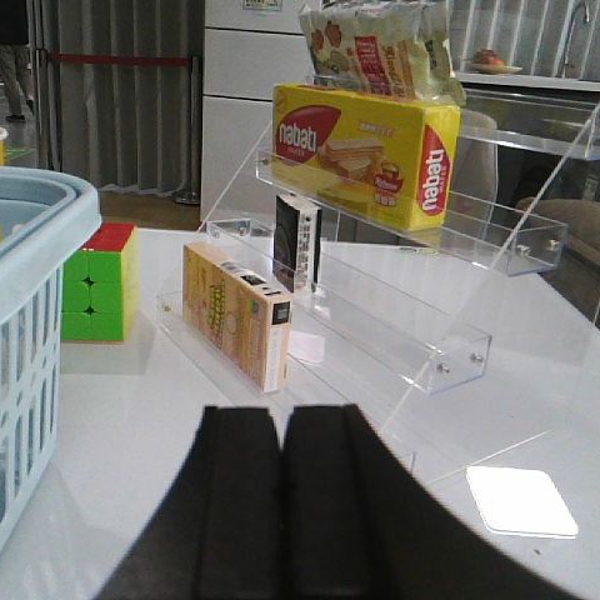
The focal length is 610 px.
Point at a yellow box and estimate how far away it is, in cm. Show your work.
Position in the image: (371, 155)
Opposite edges: (353, 210), (369, 93)
Size in pixels = √((369 − 353)² + (210 − 93)²) = 118 px
Real size ≈ 9.1 cm
Distance from the camera = focal length × real size ÷ size in pixels = 610 × 9.1 ÷ 118 = 47.0 cm
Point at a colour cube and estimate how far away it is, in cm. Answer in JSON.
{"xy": [100, 274], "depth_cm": 54.4}
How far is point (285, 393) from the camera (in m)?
0.51
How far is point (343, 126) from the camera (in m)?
0.50
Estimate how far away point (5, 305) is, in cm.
22.9
